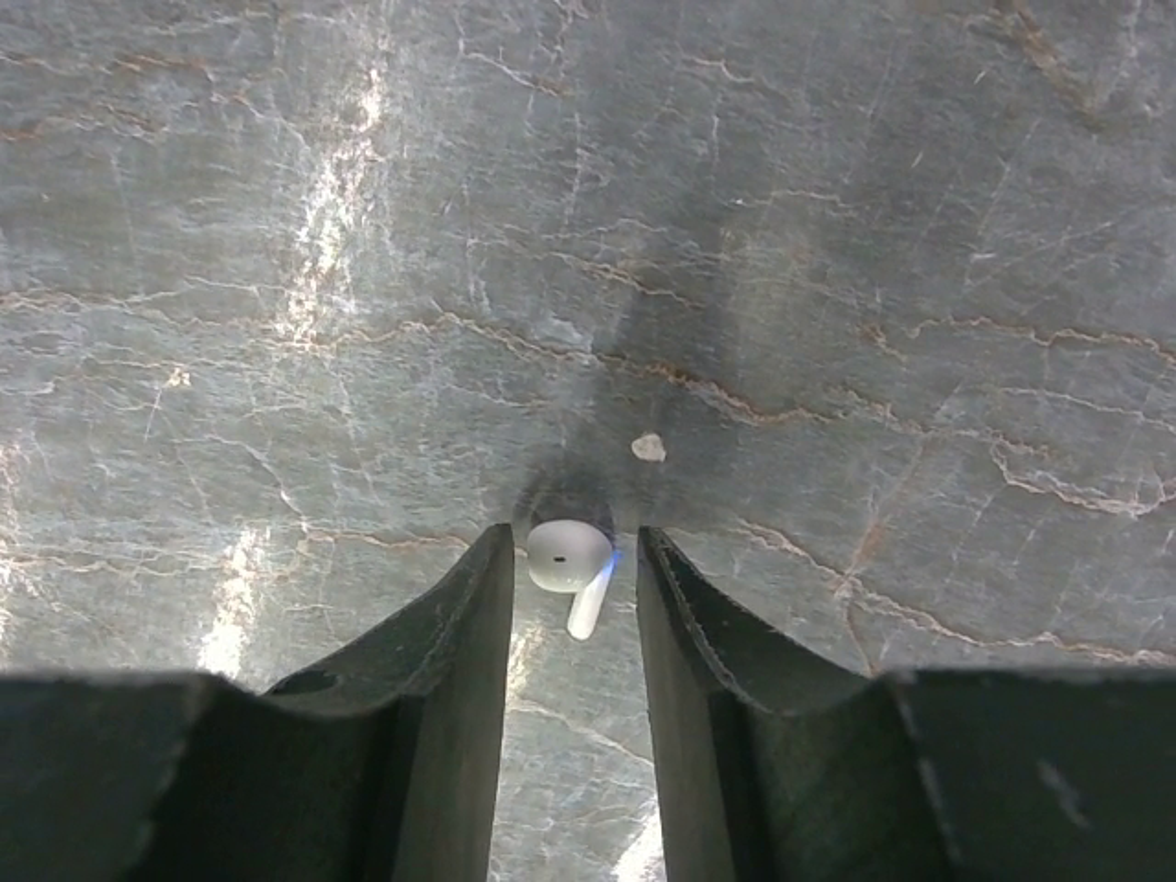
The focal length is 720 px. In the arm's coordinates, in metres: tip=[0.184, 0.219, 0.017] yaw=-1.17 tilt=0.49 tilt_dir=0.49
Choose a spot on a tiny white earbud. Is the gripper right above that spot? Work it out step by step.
Tiny white earbud: at (566, 555)
Going straight down, the gripper lands at: (575, 542)
Gap right in the image ≈ -0.002 m
Gap up in the image ≈ -0.001 m
Image right, in the arm's axes = (cos(yaw), sin(yaw)) = (cos(-1.17), sin(-1.17)) = (0.390, -0.921)
Image up, in the arm's axes = (-sin(yaw), cos(yaw)) = (0.921, 0.390)
Move = gap right * image right + gap up * image up = -0.002 * (0.390, -0.921) + (-0.001) * (0.921, 0.390) = (-0.002, 0.001) m
New position = tip + move = (0.184, 0.219) + (-0.002, 0.001) = (0.182, 0.220) m
Distance to move = sqrt((-0.002)^2 + 0.001^2) = 0.002 m
Lined up (within 0.02 m)? 0.002 < 0.02, so yes
